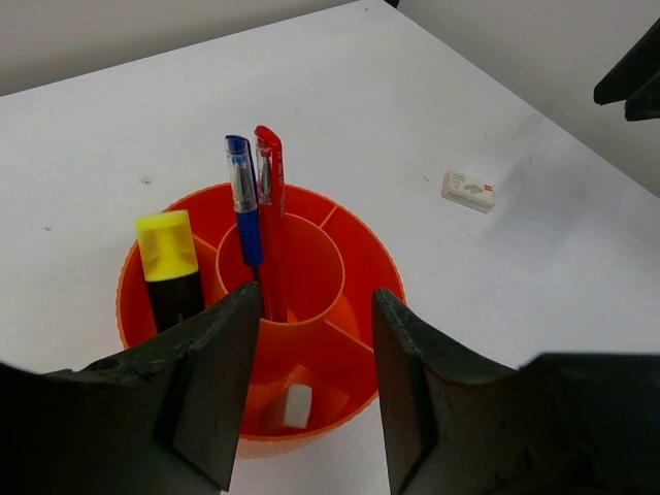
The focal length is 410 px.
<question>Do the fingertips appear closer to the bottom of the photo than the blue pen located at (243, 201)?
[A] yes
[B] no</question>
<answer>A</answer>
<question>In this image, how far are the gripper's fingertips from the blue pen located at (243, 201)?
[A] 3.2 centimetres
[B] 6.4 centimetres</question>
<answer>B</answer>
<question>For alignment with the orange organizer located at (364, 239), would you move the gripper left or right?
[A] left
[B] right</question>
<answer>B</answer>
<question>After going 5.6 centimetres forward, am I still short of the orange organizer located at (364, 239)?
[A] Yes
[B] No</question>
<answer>A</answer>
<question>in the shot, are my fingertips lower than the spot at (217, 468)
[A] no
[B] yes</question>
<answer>A</answer>
